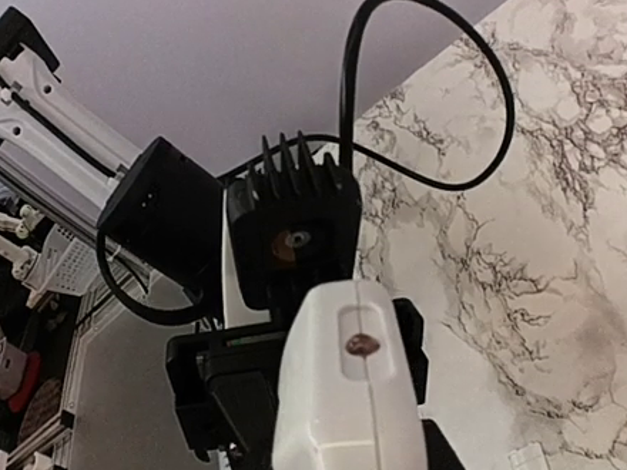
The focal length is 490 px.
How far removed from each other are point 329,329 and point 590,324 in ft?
0.95

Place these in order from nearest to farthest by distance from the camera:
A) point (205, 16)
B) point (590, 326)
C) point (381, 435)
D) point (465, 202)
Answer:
1. point (381, 435)
2. point (590, 326)
3. point (465, 202)
4. point (205, 16)

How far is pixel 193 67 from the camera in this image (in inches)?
25.62

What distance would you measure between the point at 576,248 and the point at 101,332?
2.665 ft

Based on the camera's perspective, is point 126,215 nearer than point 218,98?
Yes

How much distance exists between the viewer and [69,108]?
289 mm

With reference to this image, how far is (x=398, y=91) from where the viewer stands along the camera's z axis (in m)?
0.64

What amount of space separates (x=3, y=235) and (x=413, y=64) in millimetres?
1170

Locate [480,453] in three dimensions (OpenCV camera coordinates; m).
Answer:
(0.115, 0.155, 0.308)

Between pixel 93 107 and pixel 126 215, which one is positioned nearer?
pixel 126 215

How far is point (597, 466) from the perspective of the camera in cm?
24.7

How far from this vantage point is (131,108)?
67.1 cm

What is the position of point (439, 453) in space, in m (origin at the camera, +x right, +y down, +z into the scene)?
(0.023, 0.041, 0.084)

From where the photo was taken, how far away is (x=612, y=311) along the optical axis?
29.6 centimetres

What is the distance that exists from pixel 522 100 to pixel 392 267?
22.2 cm

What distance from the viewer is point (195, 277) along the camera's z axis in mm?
238

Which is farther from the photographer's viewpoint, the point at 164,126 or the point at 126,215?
the point at 164,126

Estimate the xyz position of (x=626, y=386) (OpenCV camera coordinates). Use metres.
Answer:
(0.198, 0.101, 0.261)

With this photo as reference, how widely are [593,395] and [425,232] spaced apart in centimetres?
23.0

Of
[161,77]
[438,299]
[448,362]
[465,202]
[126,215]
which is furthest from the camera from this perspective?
[161,77]

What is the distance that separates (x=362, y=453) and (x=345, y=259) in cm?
8.9

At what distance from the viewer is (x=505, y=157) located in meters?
0.44

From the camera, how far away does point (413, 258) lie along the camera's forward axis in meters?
0.46
